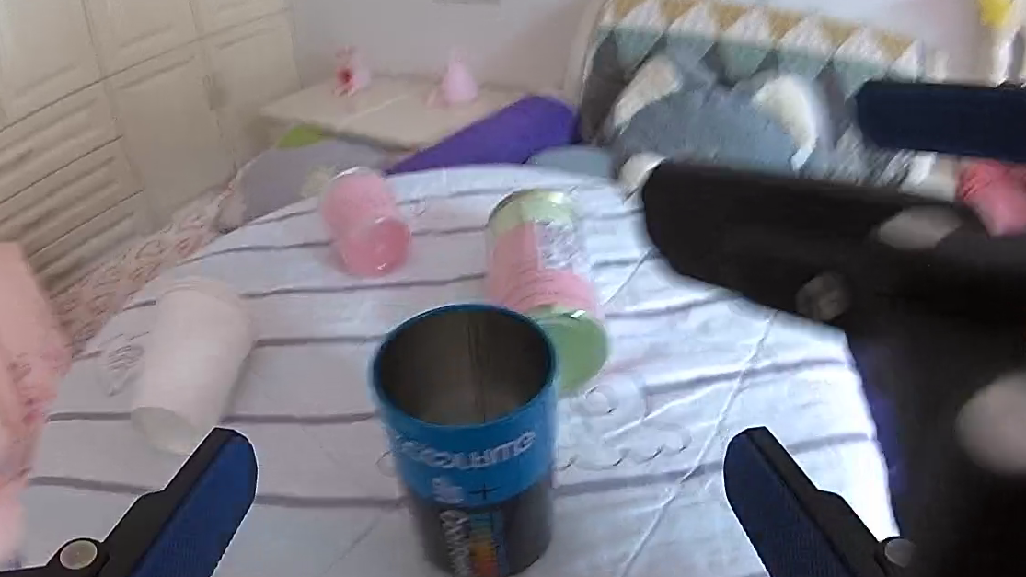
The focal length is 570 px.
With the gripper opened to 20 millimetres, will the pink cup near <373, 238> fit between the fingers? no
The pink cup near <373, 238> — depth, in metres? Somewhere near 0.412 metres.
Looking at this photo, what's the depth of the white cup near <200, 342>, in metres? Its depth is about 0.302 metres.
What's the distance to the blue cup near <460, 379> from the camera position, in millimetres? Somewhere near 231 millimetres.
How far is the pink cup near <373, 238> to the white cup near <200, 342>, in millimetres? It's about 154 millimetres.
